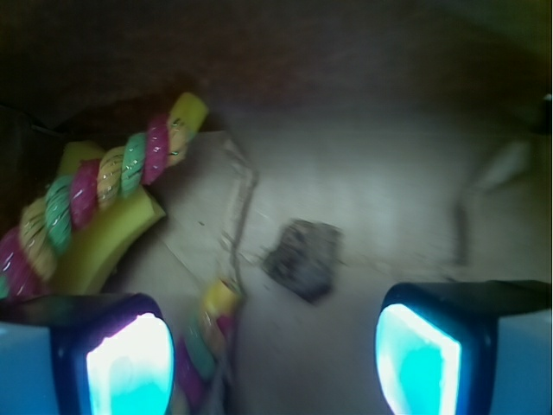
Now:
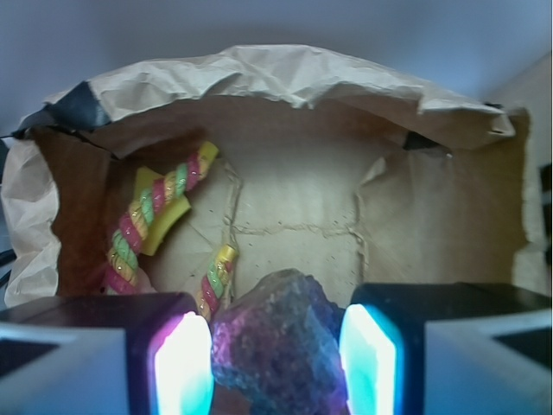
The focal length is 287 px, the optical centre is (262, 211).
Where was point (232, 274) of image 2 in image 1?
[230, 338]
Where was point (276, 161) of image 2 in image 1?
[316, 142]
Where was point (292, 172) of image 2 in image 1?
[345, 162]
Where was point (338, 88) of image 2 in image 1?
out of view
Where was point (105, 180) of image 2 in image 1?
[24, 163]
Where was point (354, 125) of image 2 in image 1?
[460, 83]
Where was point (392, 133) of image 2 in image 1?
[519, 102]
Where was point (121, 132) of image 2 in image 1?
[34, 76]
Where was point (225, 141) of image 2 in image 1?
[228, 103]
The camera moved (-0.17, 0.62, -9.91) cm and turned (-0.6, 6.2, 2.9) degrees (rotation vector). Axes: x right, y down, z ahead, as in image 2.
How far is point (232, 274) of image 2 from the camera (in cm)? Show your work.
In image 1: (230, 338)
Lens distortion: small
Without the rotation = (230, 338) rotated by (0.6, -6.2, -2.9) degrees = (205, 339)
Shift in y = 339 - 274 = 65 px
Pixels from centre = 339 - 211 = 128 px
Depth = (focal length * move down - pixels from centre * move ahead) / shift = (287 * 0.62 - 128 * (-9.91)) / 65 = (177.94 - (-1268.48)) / 65 = 1446.42 / 65 = 22.3 cm
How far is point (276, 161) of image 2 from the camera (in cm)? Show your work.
In image 1: (316, 142)
Lens distortion: small
Without the rotation = (316, 142) rotated by (0.6, -6.2, -2.9) degrees = (281, 138)
Shift in y = 138 - 161 = -23 px
Pixels from centre = 138 - 211 = -73 px
Depth = (focal length * move down - pixels from centre * move ahead) / shift = (287 * 0.62 - (-73) * (-9.91)) / (-23) = (177.94 - 723.43) / (-23) = -545.49 / (-23) = 23.7 cm
